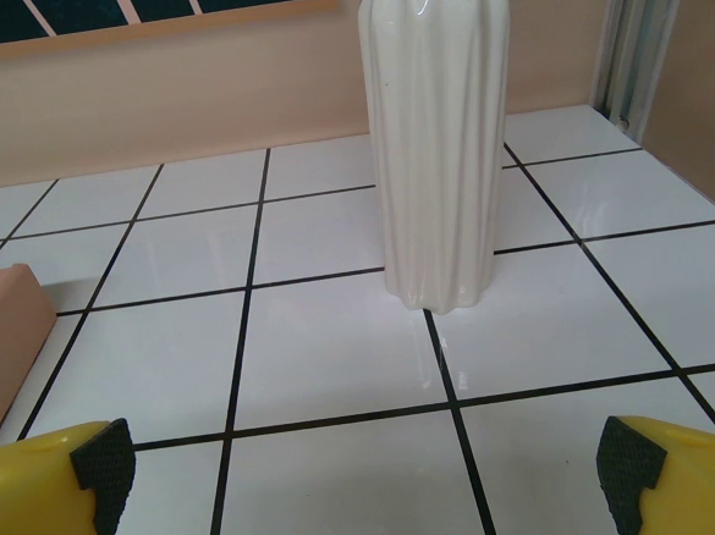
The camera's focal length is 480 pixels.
Operator: how much do we translate the arm in the plane perpendicular to the gripper's axis to target the white ribbed vase located at (434,25)
[metres]
Robot: right by 0.03 and up by 0.07
Operator: Looking down the gripper's axis, how far ahead of the tips is the white ribbed vase located at (434,25), in metres? Just the number.
Robot: 0.12
